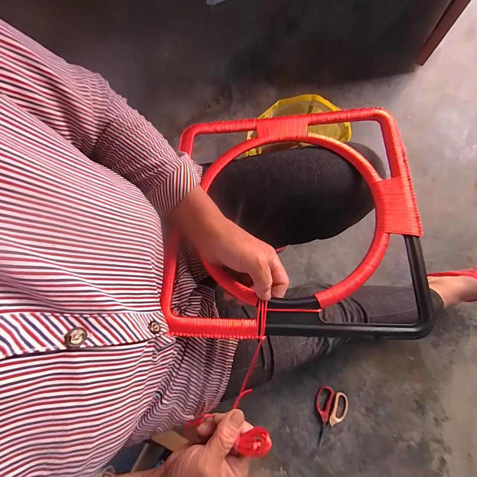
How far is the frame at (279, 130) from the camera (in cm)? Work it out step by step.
Edge pixels: (166, 231), (422, 229)
Physical size ≈ 36.0 cm
Size in the image = √((422 − 166)² + (231 − 229)²) = 256 px
Focal length ≈ 230 px
Distance from the camera = focal length × physical size ÷ size in the image = 230 × 36.0 ÷ 256 = 32.3 cm
